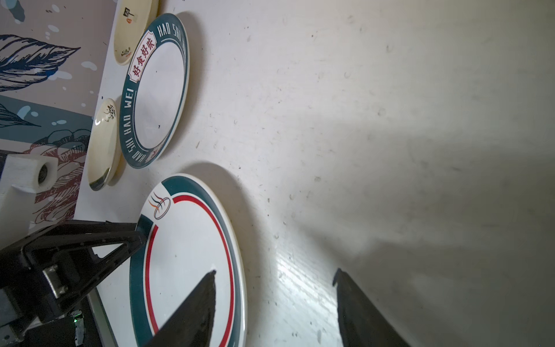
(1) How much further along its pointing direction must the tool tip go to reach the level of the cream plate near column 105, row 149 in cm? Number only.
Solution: 28.5
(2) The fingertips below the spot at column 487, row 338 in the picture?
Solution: no
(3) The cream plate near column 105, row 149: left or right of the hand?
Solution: left
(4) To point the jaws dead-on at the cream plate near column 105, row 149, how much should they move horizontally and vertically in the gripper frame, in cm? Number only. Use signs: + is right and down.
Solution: [-33.0, 4.4]
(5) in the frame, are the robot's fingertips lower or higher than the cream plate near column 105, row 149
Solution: lower
